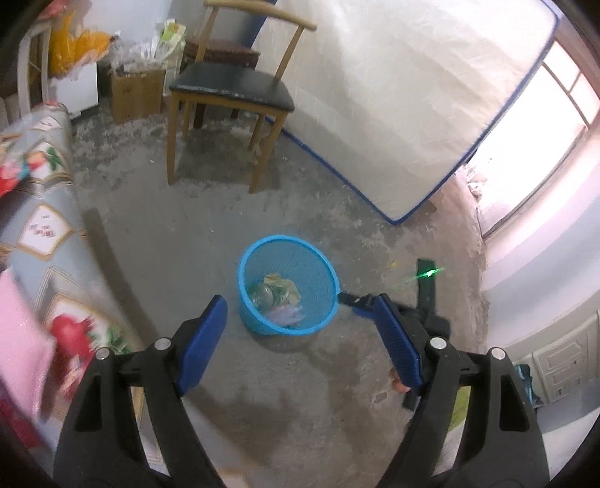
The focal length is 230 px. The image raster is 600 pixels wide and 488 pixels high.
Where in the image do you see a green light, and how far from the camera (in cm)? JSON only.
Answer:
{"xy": [428, 273], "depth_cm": 28.5}

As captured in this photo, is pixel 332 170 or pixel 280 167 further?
pixel 332 170

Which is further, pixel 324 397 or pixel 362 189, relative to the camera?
pixel 362 189

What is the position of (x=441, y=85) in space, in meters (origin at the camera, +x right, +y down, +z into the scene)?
(0.652, -0.710, 0.738)

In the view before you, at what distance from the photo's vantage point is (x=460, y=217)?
1.916m

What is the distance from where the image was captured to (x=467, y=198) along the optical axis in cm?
256.1

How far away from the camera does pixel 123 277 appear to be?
539mm

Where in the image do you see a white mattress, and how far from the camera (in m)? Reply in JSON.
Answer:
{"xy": [394, 94], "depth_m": 0.884}

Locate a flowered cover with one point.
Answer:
(41, 187)

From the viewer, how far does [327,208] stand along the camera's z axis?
42.25 inches

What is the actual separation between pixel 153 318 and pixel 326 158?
1.150 meters

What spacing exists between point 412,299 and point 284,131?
3.916 feet

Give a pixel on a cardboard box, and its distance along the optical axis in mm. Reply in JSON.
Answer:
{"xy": [137, 92], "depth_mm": 777}

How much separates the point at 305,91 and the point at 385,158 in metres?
0.589

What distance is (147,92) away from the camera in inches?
32.41

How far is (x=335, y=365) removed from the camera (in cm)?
66.3

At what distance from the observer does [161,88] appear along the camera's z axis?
34.51 inches

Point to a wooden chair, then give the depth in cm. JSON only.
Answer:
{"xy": [233, 89], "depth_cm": 57.5}

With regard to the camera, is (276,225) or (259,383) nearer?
(259,383)

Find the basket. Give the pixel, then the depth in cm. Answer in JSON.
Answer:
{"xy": [322, 270], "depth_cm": 60.3}

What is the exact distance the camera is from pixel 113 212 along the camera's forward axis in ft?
2.034

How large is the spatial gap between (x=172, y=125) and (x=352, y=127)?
86.7 centimetres

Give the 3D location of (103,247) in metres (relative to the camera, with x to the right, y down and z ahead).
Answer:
(-0.646, 0.026, 0.548)
